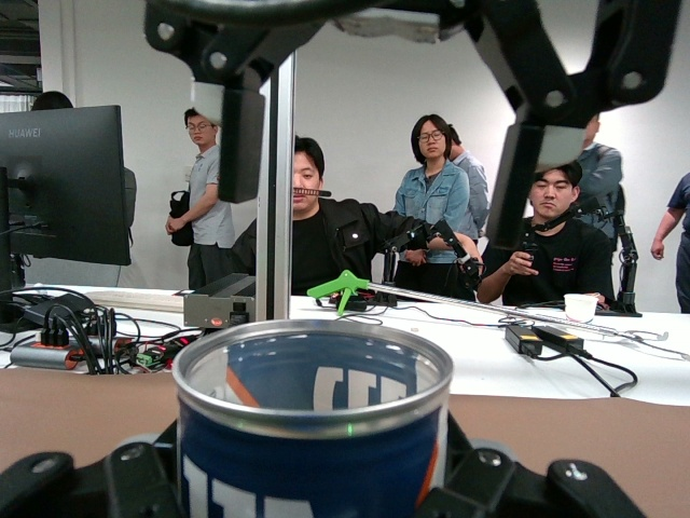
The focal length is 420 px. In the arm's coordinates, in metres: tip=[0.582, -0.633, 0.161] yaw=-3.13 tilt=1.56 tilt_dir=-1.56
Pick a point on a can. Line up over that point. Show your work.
Can: at (313, 418)
Spot straight below the gripper: (322, 421)
Gap right in the image ≈ 0.002 m
Gap up in the image ≈ -0.079 m
Image right, in the arm's axes = (cos(yaw), sin(yaw)) = (cos(-3.13), sin(-3.13)) = (-1.000, -0.012)
Image up, in the arm's axes = (-sin(yaw), cos(yaw)) = (0.012, -1.000)
Move = gap right × image right + gap up × image up = 0.002 × (-1.000, -0.012) + (-0.079) × (0.012, -1.000) = (-0.003, 0.079) m
New position = tip + move = (0.582, -0.633) + (-0.003, 0.079) = (0.579, -0.554) m
Distance to move = √((-0.003)² + 0.079²) = 0.079 m
Lined up before the move (within 0.02 m)? 0.079 ≥ 0.02, so no
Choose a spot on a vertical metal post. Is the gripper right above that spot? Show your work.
Vertical metal post: at (274, 220)
Spot straight below the gripper: (322, 421)
Gap right in the image ≈ -0.089 m
Gap up in the image ≈ 0.376 m
Image right, in the arm's axes = (cos(yaw), sin(yaw)) = (cos(-3.13), sin(-3.13)) = (-1.000, -0.012)
Image up, in the arm's axes = (-sin(yaw), cos(yaw)) = (0.012, -1.000)
Move = gap right × image right + gap up × image up = -0.089 × (-1.000, -0.012) + 0.376 × (0.012, -1.000) = (0.094, -0.375) m
New position = tip + move = (0.582, -0.633) + (0.094, -0.375) = (0.676, -1.008) m
Distance to move = √(0.094² + (-0.375)²) = 0.387 m
Lined up (within 0.02 m)? 0.387 ≥ 0.02, so no
